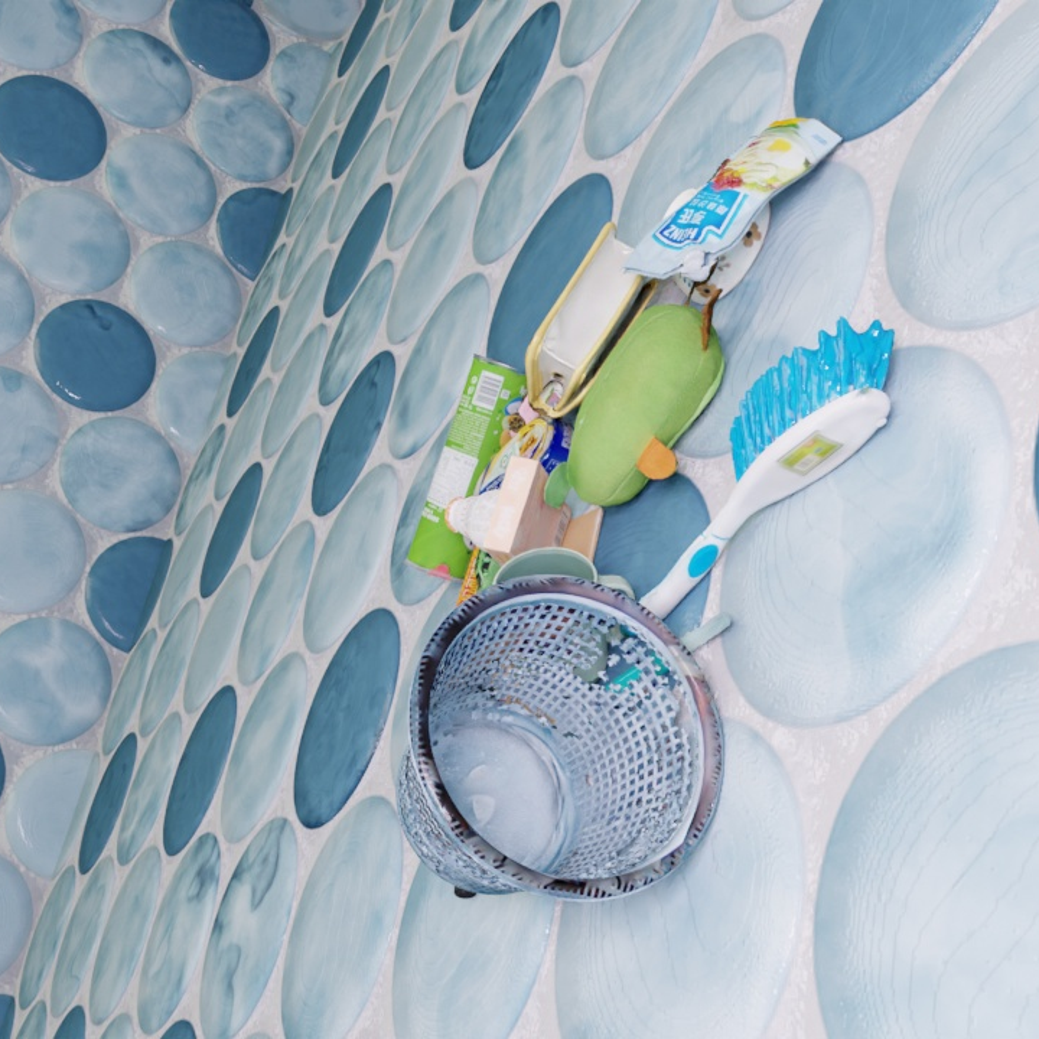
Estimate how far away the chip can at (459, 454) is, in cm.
140.8
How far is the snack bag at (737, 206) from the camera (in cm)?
109.8
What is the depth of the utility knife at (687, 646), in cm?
103.0
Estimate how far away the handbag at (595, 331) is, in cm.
123.5
